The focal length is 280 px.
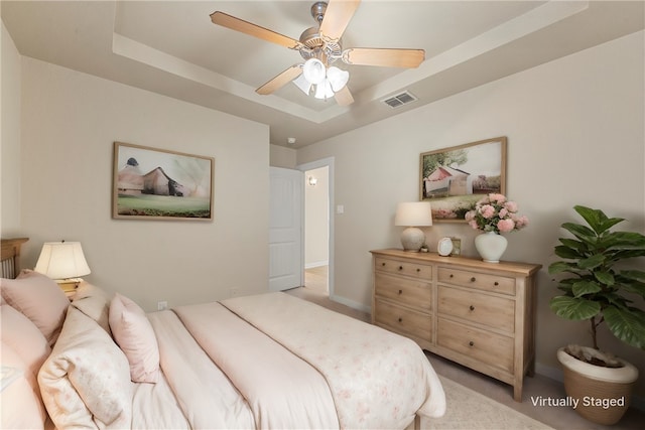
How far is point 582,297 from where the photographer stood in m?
1.82

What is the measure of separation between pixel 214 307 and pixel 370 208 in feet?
7.49

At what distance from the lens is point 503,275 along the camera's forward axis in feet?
6.57

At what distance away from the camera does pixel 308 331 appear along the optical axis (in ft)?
5.25

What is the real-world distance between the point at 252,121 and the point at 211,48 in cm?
124

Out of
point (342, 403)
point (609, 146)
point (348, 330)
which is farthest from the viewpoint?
point (609, 146)

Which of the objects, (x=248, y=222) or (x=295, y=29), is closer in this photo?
(x=295, y=29)

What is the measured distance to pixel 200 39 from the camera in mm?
2195

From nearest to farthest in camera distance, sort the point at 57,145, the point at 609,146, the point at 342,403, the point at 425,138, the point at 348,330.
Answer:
the point at 342,403 < the point at 348,330 < the point at 609,146 < the point at 57,145 < the point at 425,138

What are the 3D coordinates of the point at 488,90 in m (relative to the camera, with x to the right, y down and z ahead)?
(1.53, -1.15, 2.54)

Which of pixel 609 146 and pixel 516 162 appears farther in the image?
pixel 516 162

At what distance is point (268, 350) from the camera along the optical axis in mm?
1369

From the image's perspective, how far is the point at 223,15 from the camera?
4.79 ft

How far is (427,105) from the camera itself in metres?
3.02

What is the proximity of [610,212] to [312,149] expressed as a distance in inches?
141

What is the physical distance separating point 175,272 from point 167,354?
6.05 ft

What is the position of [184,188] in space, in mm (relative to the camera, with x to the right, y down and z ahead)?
(-1501, -286, 3014)

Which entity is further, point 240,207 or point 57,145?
point 240,207

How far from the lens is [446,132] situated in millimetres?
2871

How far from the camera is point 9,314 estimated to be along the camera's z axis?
39.7 inches

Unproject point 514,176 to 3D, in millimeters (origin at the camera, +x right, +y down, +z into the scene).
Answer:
(1670, -333, 2402)

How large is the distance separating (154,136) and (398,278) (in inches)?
112

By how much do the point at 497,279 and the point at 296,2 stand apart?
2380 millimetres
